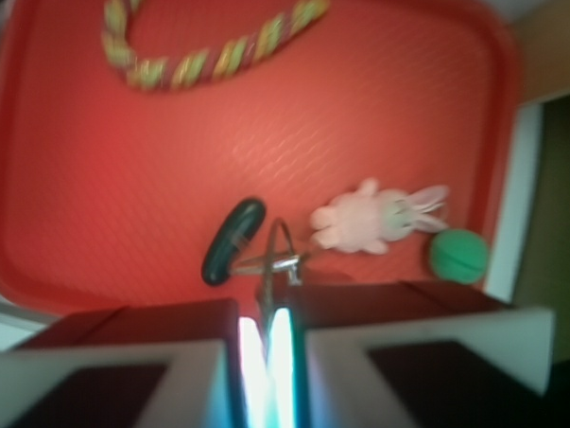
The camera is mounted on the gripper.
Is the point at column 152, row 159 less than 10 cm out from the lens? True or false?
false

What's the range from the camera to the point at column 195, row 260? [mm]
Depth: 237 mm.

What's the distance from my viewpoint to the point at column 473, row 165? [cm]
25.0 cm from the camera.

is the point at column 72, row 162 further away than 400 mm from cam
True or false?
false

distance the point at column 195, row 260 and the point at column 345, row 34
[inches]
Approximately 8.1 in.

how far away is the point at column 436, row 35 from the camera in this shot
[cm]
Its depth is about 24.0 cm.

